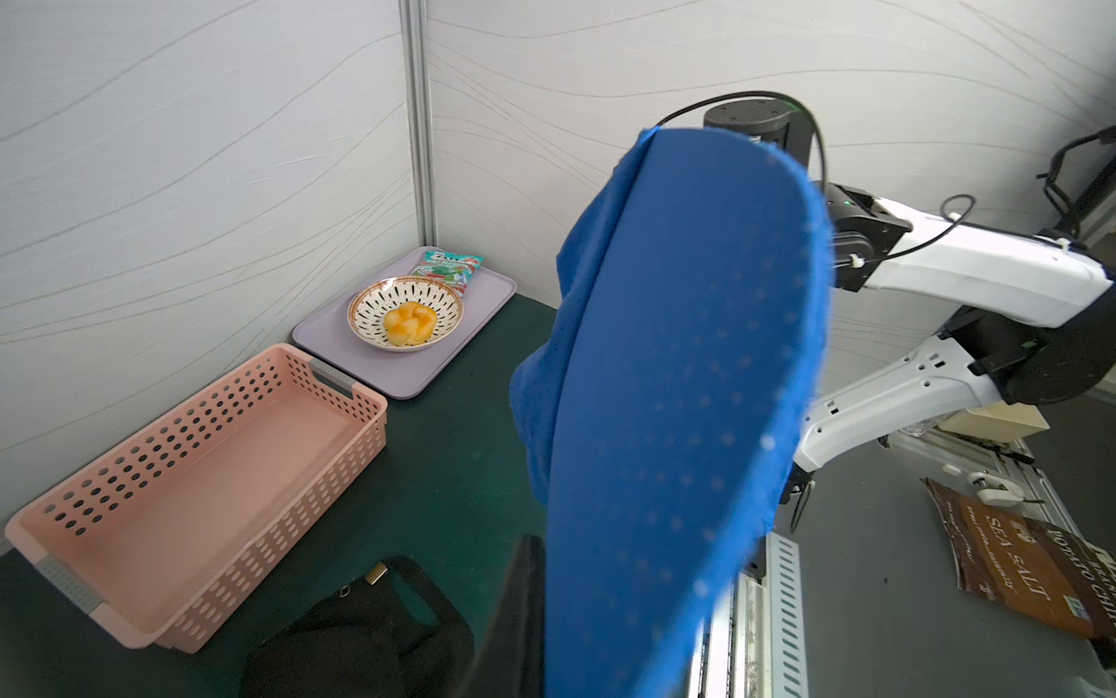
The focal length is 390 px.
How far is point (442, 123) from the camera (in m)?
0.777
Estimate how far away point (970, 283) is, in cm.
32.2
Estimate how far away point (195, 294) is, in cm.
52.2
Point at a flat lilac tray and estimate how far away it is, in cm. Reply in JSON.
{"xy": [417, 377], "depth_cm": 64.8}
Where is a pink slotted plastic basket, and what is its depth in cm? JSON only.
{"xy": [198, 471], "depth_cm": 49.3}
